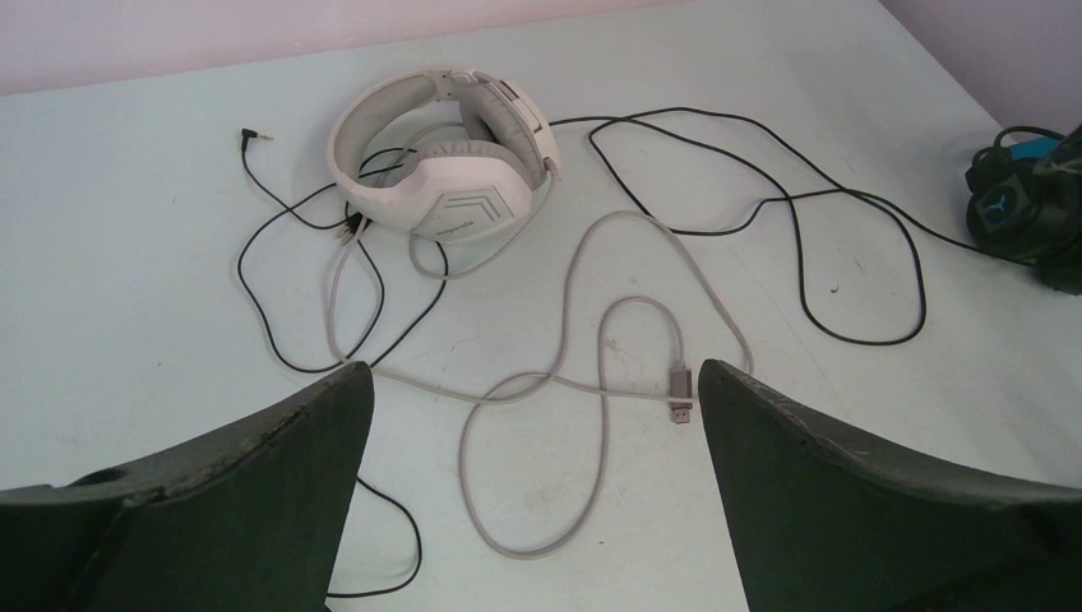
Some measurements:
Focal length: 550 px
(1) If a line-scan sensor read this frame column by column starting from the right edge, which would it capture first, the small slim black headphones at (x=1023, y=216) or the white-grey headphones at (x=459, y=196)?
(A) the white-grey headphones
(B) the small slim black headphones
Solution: B
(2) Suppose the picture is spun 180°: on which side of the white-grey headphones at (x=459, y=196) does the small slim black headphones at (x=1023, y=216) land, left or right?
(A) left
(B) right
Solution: A
